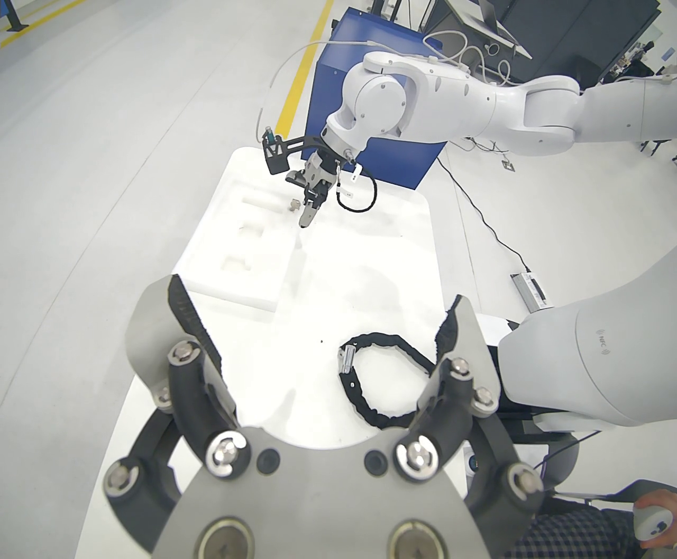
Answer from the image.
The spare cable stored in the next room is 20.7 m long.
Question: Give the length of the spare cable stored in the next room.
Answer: 20.7 m

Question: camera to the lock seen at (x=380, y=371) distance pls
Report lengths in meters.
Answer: 0.496

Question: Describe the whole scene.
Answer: A gripper with two black-and-metal fingers looks down on a white table holding a black loop with a metal piece and a shallow white tray. A white robot arm with its own gripper reaches over the tray from the right, in front of a blue box-like unit. Around the table is a pale floor with yellow lines, and a person's hand is partly visible at the lower right.

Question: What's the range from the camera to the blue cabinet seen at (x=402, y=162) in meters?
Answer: 0.782

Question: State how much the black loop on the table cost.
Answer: Can't tell from the photo.

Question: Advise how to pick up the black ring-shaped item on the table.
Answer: Grip one side of the loop firmly.

